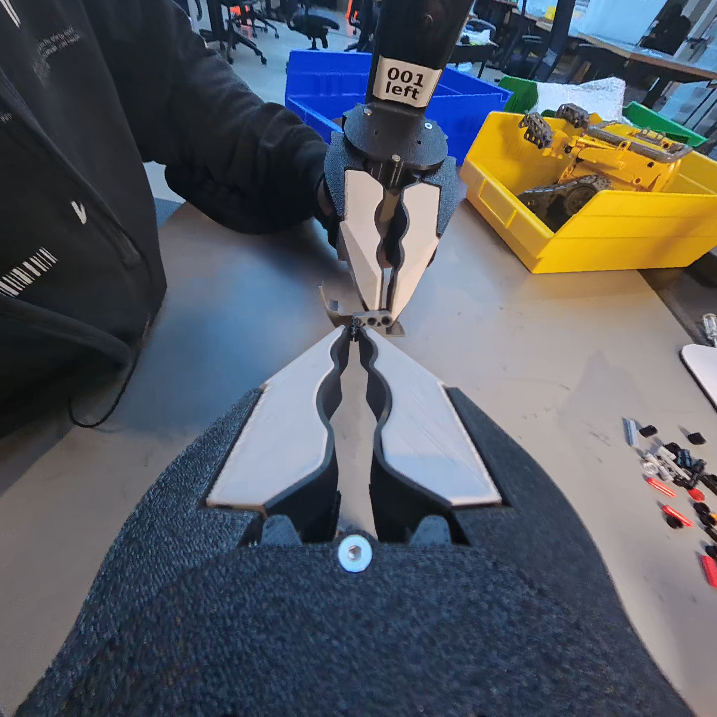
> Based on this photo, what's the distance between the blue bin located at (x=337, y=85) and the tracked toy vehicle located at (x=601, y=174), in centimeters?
I'd say 42 cm.
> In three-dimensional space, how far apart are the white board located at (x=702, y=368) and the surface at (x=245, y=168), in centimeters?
Straight line: 50 cm.
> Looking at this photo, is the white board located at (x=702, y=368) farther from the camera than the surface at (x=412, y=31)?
yep
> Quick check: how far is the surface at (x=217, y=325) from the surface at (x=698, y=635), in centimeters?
Straight line: 36 cm.
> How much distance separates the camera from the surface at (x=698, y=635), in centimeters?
About 16 cm from the camera.
